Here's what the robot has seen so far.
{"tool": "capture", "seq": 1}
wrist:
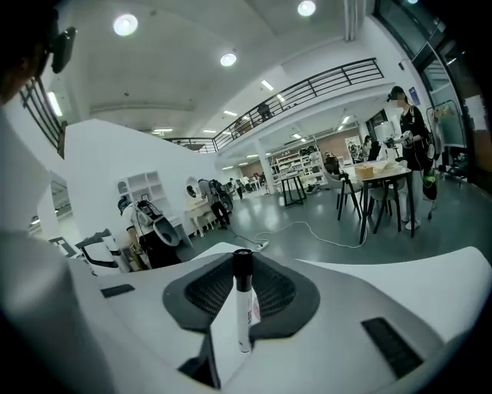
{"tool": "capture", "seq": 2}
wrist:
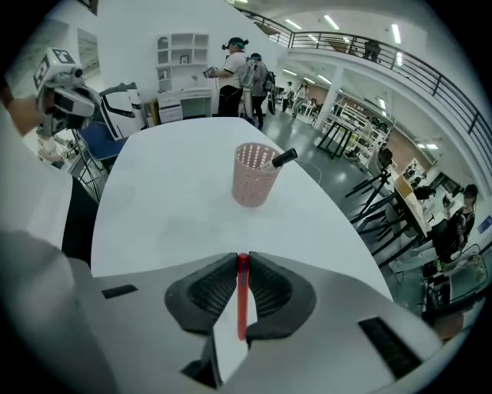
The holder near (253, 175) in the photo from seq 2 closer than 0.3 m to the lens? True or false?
True.
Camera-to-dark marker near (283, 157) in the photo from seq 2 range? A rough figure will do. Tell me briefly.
Close to 0.2 m.
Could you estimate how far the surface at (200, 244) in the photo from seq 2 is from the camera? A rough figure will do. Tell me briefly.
0.2 m, roughly.
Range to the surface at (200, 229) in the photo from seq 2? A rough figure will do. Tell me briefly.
Its depth is about 0.2 m.
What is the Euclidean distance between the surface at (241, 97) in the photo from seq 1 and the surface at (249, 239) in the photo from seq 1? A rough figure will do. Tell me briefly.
Roughly 5.9 m.
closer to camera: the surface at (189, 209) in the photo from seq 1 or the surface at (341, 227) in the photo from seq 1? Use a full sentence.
The surface at (341, 227) in the photo from seq 1 is closer.
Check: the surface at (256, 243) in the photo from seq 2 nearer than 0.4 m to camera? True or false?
True.
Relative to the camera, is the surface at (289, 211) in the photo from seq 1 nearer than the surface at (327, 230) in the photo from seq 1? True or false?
False.
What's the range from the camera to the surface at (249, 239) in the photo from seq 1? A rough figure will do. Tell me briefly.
2.0 m from the camera.
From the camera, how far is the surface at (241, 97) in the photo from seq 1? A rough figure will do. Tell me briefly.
Estimated at 4.5 m.
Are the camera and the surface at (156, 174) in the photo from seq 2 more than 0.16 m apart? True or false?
True.
